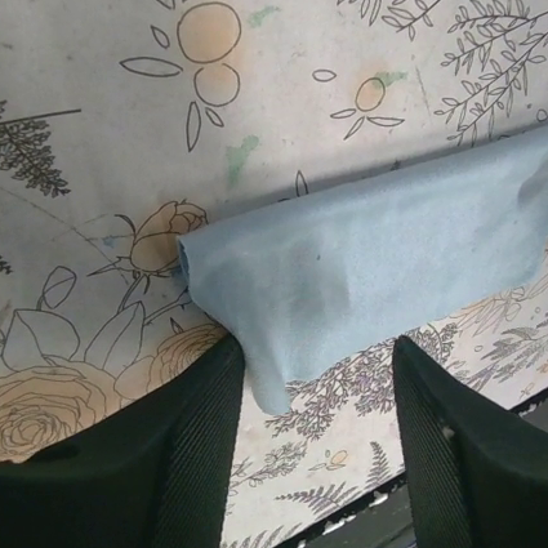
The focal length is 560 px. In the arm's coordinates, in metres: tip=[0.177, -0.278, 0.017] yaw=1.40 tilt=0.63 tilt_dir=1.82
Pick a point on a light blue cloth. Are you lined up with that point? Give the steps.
Light blue cloth: pixel (352, 262)
Going straight down, the gripper lands at: (298, 322)
Gap right in the image ≈ 0.019 m
Gap up in the image ≈ 0.013 m
Image right, in the arm's axes = (cos(yaw), sin(yaw)) = (cos(1.40), sin(1.40)) = (0.170, 0.985)
Image up, in the arm's axes = (-sin(yaw), cos(yaw)) = (-0.985, 0.170)
Move = gap right × image right + gap up × image up = 0.019 × (0.170, 0.985) + 0.013 × (-0.985, 0.170) = (-0.010, 0.021) m
Goal = tip + move = (0.177, -0.278) + (-0.010, 0.021) = (0.167, -0.257) m
Distance to move = √((-0.010)² + 0.021²) = 0.023 m
Lined up (within 0.02 m)? 0.023 ≥ 0.02, so no
